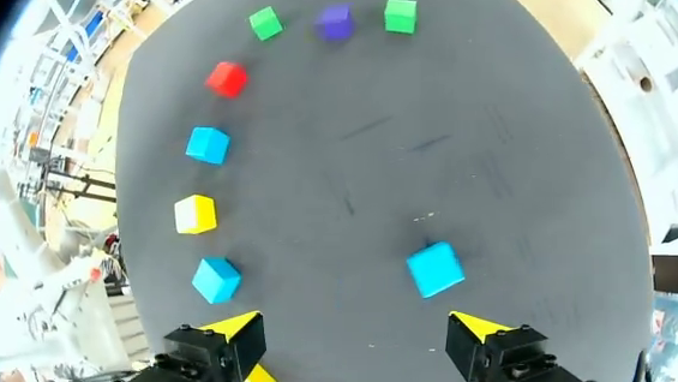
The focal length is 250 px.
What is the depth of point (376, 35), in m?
0.220
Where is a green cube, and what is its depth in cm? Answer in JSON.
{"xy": [400, 10], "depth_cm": 18.9}
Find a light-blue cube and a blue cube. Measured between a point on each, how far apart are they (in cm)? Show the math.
Light-blue cube: at (208, 142), depth: about 19.9 cm
Blue cube: at (435, 266), depth: about 17.2 cm
Offset in the image plane: about 22.5 cm
Depth offset = 19.9 - 17.2 = 2.7 cm
Straight-line distance = sqrt(offset in the image plane^2 + depth offset^2) = sqrt(22.5^2 + 2.7^2) = 22.7 cm
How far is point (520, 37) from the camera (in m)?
0.202
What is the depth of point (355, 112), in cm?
21.6
